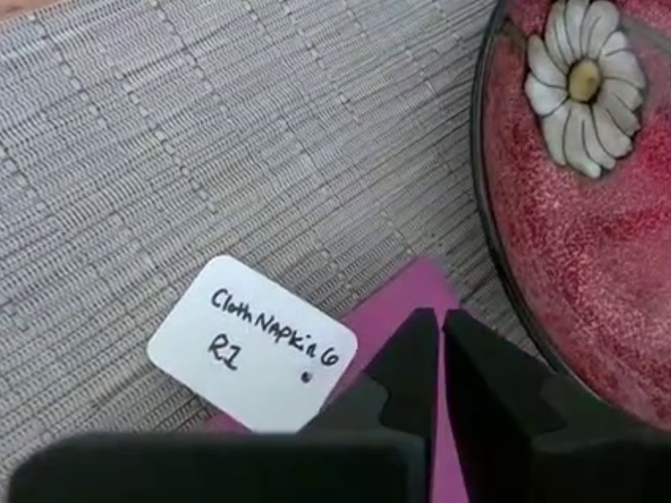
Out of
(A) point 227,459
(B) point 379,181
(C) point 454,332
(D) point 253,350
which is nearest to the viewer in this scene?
(A) point 227,459

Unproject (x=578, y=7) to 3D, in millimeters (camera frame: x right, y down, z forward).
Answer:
(97, -98, 192)

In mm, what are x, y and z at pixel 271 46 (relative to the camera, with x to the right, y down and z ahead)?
(-20, -67, 169)

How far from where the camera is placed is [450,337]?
0.09 m

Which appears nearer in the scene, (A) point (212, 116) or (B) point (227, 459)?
(B) point (227, 459)

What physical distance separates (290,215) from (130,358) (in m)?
0.06

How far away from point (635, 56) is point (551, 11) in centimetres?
4.8

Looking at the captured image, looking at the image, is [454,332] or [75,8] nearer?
[454,332]

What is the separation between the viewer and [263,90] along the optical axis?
0.17 meters

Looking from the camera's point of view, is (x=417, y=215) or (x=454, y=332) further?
(x=417, y=215)

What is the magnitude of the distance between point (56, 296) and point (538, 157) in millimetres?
159

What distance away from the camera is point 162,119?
6.19 inches

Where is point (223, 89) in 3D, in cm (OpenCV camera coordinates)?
(-3.4, -5.0, 16.3)

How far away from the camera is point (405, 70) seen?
183mm

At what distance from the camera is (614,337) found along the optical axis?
0.18 metres

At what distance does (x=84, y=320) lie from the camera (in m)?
0.15

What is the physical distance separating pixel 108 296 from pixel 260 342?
0.04m

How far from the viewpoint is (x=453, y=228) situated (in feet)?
0.59

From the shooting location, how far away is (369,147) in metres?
0.17

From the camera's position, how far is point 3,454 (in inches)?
5.40

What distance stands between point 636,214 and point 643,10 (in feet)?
0.30

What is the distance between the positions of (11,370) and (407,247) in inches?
4.57

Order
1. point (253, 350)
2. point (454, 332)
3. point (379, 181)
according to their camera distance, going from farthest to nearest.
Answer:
point (379, 181) → point (253, 350) → point (454, 332)
